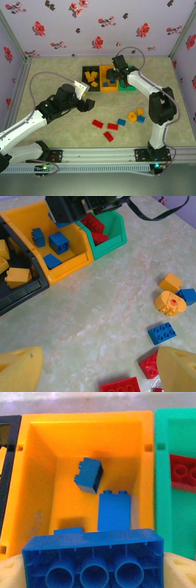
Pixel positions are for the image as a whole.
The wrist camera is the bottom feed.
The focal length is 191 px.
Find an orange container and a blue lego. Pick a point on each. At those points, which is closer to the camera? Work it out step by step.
Orange container: pixel (38, 484), depth ≈ 19.5 cm
Blue lego: pixel (95, 557), depth ≈ 8.1 cm
Depths: 8.1 < 19.5
Closer: blue lego
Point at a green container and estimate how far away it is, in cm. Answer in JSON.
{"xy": [187, 523], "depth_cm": 20.5}
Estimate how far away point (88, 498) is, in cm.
22.9
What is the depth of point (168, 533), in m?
0.135
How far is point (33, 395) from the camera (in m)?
0.281
